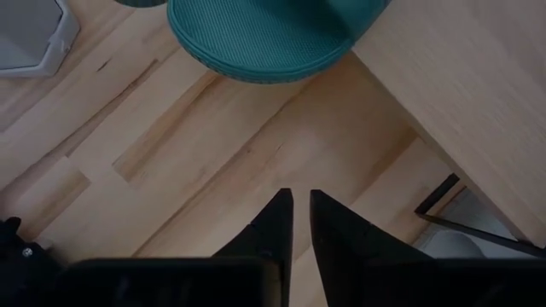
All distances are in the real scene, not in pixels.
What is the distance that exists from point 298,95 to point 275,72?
0.18 metres

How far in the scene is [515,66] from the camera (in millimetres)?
168

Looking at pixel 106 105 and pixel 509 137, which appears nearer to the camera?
pixel 509 137

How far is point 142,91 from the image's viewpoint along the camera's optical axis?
327mm

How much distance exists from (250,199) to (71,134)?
22.5 centimetres

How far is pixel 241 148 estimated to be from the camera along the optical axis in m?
0.33

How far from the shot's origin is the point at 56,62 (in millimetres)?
319

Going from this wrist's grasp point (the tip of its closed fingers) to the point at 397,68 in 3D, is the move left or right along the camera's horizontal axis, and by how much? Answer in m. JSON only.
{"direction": "right", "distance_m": 0.070}

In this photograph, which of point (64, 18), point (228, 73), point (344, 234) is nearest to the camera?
point (344, 234)

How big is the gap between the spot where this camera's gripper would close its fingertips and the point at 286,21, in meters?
0.11

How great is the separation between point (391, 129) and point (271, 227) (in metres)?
0.31

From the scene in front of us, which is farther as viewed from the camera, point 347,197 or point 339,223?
point 347,197

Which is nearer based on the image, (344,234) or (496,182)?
(344,234)

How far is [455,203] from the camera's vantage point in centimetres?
32.3

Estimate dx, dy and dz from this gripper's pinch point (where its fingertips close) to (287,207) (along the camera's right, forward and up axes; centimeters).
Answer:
(-0.6, -2.3, 0.3)

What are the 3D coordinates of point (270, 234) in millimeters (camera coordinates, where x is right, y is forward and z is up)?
(-1, 68, -19)

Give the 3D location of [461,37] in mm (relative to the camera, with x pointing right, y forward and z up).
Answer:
(116, 169, 74)

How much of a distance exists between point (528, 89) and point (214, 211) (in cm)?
29.4

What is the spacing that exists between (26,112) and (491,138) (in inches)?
18.05

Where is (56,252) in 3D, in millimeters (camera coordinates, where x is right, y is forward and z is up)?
(-252, 315, -112)

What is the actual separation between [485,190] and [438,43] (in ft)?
0.32

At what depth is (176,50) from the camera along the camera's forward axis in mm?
330

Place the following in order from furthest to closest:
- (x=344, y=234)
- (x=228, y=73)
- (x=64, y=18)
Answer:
(x=64, y=18) > (x=228, y=73) > (x=344, y=234)

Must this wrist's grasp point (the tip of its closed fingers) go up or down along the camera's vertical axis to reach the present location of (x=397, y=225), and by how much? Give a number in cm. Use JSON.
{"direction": "down", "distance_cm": 6.5}

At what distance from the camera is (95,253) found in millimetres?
317

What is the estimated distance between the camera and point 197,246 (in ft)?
1.05

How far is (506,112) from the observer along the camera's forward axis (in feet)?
0.56
